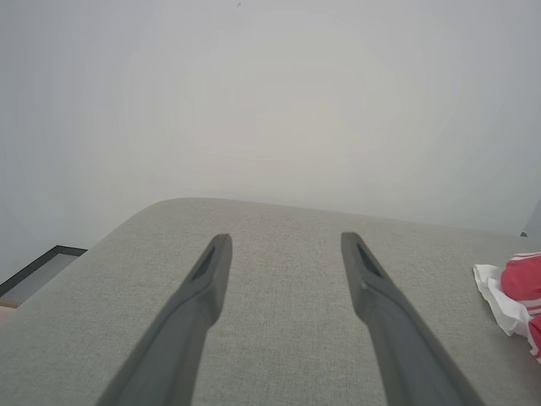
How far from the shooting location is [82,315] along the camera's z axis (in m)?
0.286

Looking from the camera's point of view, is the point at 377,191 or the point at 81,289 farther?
the point at 377,191

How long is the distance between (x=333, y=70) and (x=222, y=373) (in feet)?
1.773

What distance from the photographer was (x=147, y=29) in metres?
0.545

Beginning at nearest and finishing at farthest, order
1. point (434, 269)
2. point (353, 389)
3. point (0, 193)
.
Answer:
1. point (353, 389)
2. point (434, 269)
3. point (0, 193)

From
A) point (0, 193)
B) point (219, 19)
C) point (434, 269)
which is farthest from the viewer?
point (0, 193)

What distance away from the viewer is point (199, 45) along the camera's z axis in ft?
1.804

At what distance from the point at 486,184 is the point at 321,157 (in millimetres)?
406

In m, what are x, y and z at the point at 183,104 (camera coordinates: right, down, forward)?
(-0.191, -0.217, 0.616)

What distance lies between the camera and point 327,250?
341 millimetres

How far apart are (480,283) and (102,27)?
76.3cm

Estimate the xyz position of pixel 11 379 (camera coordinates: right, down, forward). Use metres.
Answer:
(-0.213, 0.145, 0.231)

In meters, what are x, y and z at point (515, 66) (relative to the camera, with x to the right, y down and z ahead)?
(0.487, -0.272, 0.493)

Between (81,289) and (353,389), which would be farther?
(81,289)

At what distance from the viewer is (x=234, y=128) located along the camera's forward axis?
2.065ft

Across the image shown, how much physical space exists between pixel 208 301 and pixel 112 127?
711mm

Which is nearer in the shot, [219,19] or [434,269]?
[434,269]

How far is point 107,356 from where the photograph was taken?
0.801ft

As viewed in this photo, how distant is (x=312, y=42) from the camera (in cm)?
52.1

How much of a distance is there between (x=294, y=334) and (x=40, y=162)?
821 millimetres

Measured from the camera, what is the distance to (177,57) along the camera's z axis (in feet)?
1.860

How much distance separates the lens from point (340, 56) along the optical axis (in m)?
0.529

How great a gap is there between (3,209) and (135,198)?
1.118 feet
